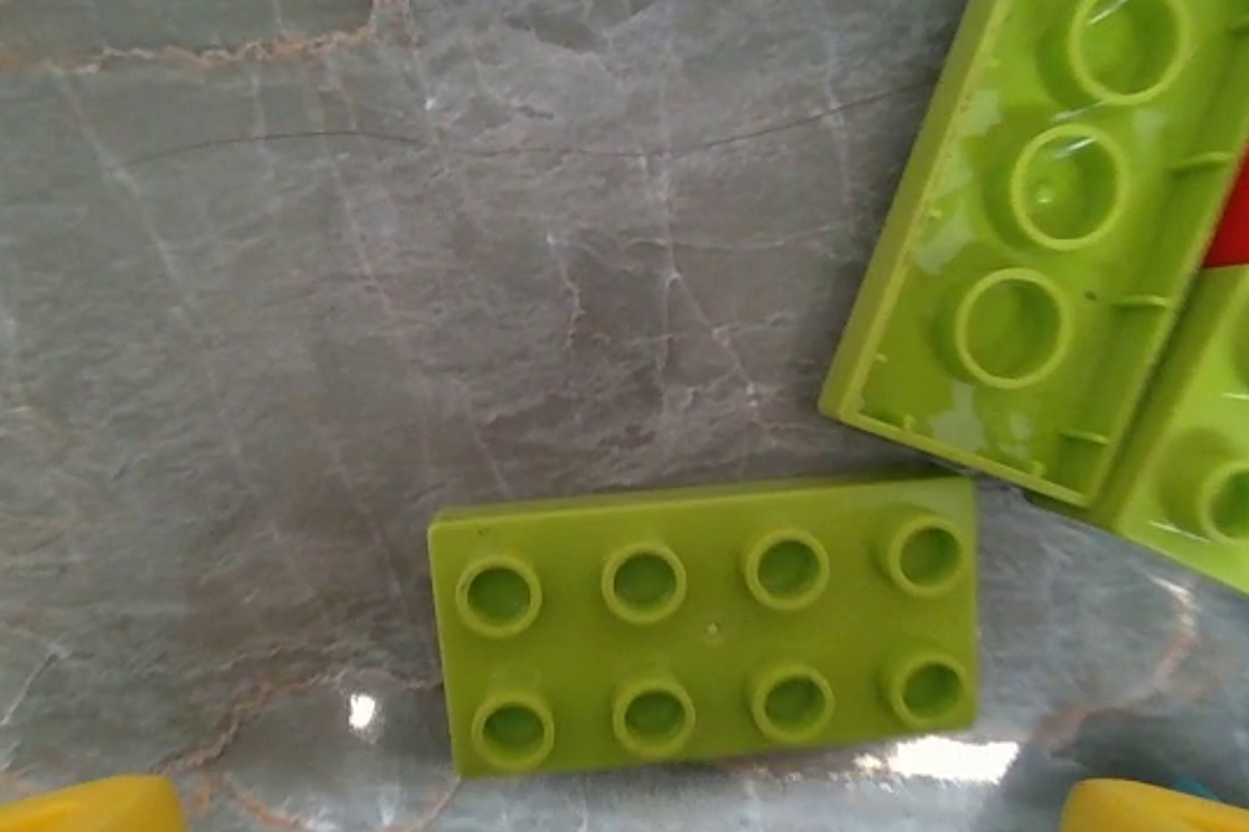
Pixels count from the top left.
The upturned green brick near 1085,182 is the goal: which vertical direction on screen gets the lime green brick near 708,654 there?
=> Up.
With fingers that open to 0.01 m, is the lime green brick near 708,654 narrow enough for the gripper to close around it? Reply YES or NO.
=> NO.
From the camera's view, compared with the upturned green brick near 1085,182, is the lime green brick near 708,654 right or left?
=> Left.
